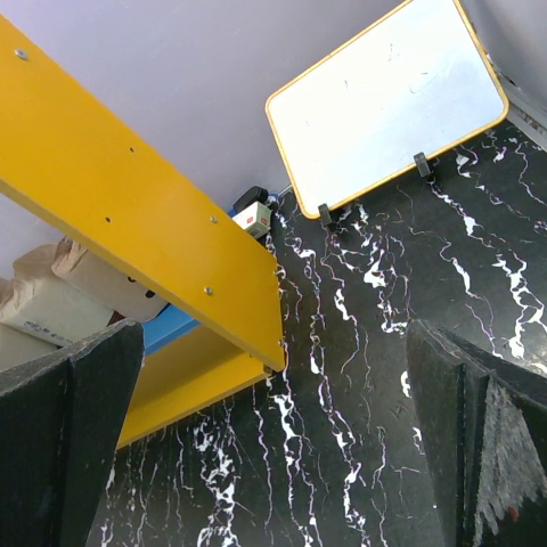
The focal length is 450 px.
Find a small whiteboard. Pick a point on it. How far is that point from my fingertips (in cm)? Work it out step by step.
Where the fingertips would meet: pixel (272, 328), depth: about 14.9 cm
Small whiteboard: pixel (388, 108), depth: about 59.4 cm
Ahead = object depth - fingertip depth = 59.4 - 14.9 = 44.5 cm
Right of the fingertips: about 12.9 cm
Down from the fingertips: about -24.1 cm
Total distance = sqrt(ahead^2 + right^2 + down^2) = sqrt(44.5^2 + 12.9^2 + (-24.1)^2) = 52.2 cm
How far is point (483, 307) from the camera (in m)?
0.438
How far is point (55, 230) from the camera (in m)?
0.818
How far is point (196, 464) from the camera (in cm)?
55.9
